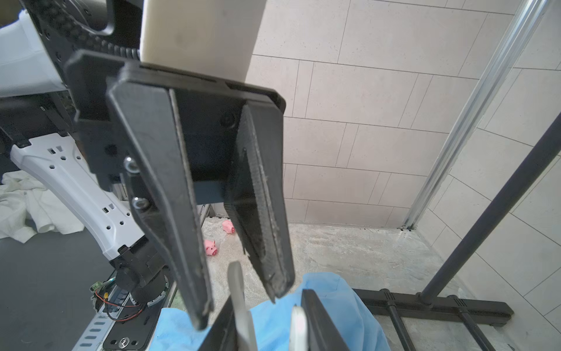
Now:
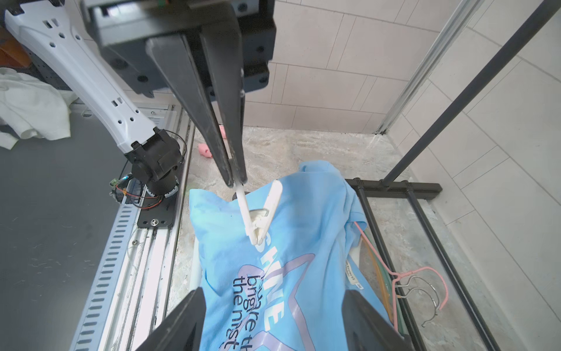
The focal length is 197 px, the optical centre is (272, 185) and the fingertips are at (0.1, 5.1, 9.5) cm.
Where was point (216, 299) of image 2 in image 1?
out of view
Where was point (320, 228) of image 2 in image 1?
out of view
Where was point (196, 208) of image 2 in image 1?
[159, 341]
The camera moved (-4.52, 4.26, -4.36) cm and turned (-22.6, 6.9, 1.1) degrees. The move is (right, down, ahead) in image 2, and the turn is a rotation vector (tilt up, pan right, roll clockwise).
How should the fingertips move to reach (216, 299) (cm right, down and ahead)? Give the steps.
Match in image 1: out of view, so can't triangulate
Estimated depth ≈ 25.8 cm
Right of the camera ≈ -7.2 cm
Down from the camera ≈ 13.8 cm
Offset = (right, down, depth) - fingertips = (-7.2, 13.8, 25.8) - (0.1, 5.1, 9.5) = (-7.3, 8.7, 16.3) cm
Between the fingers? no
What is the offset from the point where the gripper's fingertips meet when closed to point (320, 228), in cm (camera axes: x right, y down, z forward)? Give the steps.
Match in image 1: out of view, so can't triangulate
Estimated depth ≈ 31.7 cm
Right of the camera ≈ 7.8 cm
Down from the camera ≈ 6.4 cm
Offset = (right, down, depth) - fingertips = (7.8, 6.4, 31.7) - (0.1, 5.1, 9.5) = (7.7, 1.3, 22.2) cm
Between the fingers? no
